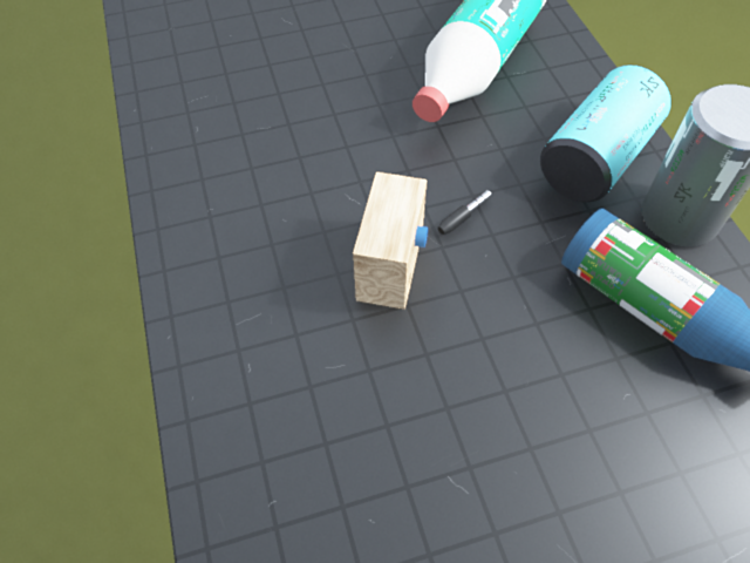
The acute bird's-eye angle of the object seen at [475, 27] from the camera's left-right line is 61°.
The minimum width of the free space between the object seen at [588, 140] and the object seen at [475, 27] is 9 cm.
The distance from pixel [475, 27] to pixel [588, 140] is 16 cm.
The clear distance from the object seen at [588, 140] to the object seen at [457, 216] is 5 cm.
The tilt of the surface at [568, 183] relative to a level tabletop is 90°.
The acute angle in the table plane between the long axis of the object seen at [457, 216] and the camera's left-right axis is 43°.
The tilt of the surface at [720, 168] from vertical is 0°.
